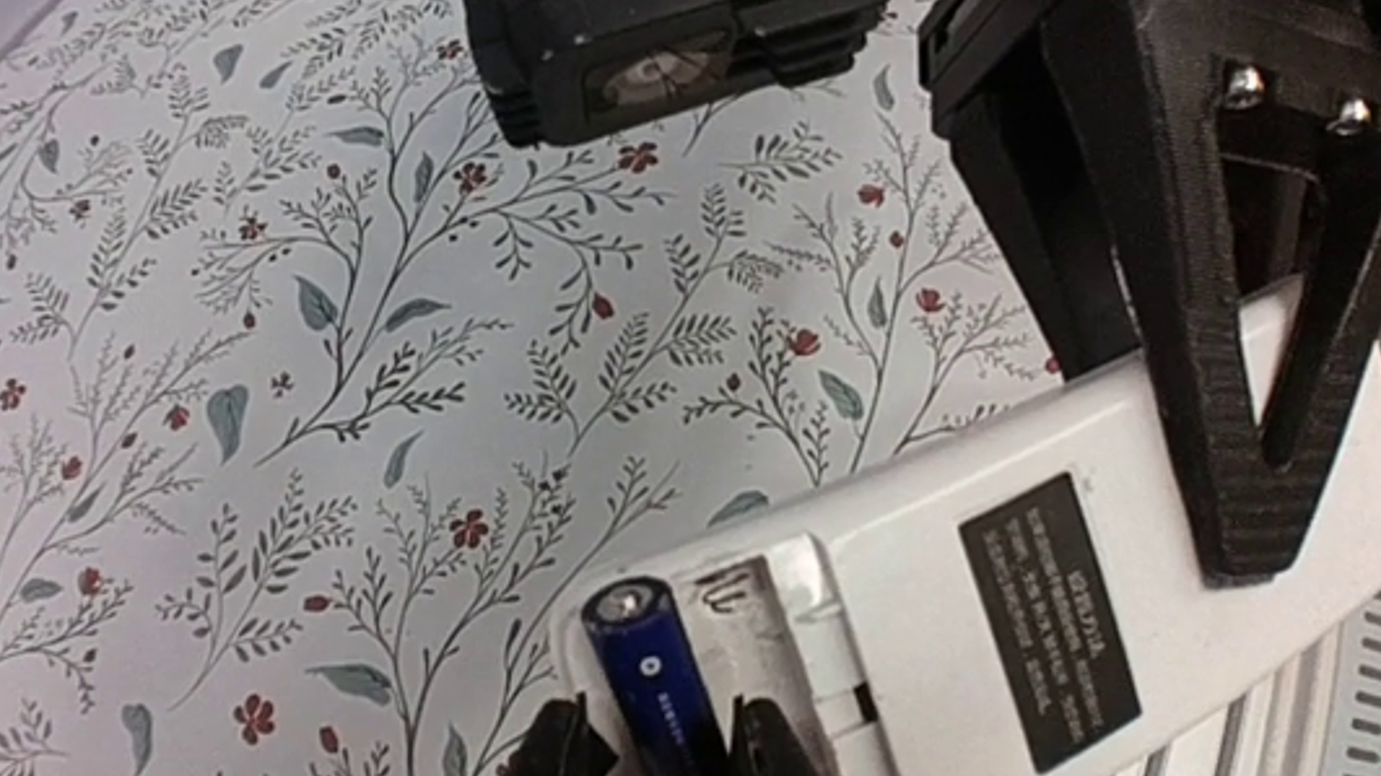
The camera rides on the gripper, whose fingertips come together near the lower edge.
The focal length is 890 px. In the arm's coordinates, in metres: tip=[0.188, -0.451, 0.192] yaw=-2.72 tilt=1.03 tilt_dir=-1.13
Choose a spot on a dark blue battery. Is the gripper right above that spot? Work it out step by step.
Dark blue battery: pixel (632, 621)
Spot straight below the gripper: (659, 742)
Offset right in the image ≈ -0.003 m
Offset up in the image ≈ 0.012 m
Image right, in the arm's axes = (cos(yaw), sin(yaw)) = (cos(-2.72), sin(-2.72)) = (-0.912, -0.409)
Image up, in the arm's axes = (-sin(yaw), cos(yaw)) = (0.409, -0.912)
Move = offset right × image right + offset up × image up = -0.003 × (-0.912, -0.409) + 0.012 × (0.409, -0.912) = (0.008, -0.010) m
Target = tip + move = (0.188, -0.451) + (0.008, -0.010) = (0.196, -0.461) m
Length of the move = √(0.008² + (-0.010)²) = 0.013 m
Lined up (within 0.02 m)? 0.013 < 0.02, so yes
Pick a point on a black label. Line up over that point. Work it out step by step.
Black label: pixel (1031, 551)
Spot straight below the gripper: (659, 742)
Offset right in the image ≈ 0.045 m
Offset up in the image ≈ 0.020 m
Image right, in the arm's axes = (cos(yaw), sin(yaw)) = (cos(-2.72), sin(-2.72)) = (-0.912, -0.409)
Image up, in the arm's axes = (-sin(yaw), cos(yaw)) = (0.409, -0.912)
Move = offset right × image right + offset up × image up = 0.045 × (-0.912, -0.409) + 0.020 × (0.409, -0.912) = (-0.033, -0.037) m
Target = tip + move = (0.188, -0.451) + (-0.033, -0.037) = (0.155, -0.488) m
Length of the move = √((-0.033)² + (-0.037)²) = 0.050 m
Lined up to begin with (within 0.02 m)? 0.050 ≥ 0.02, so no
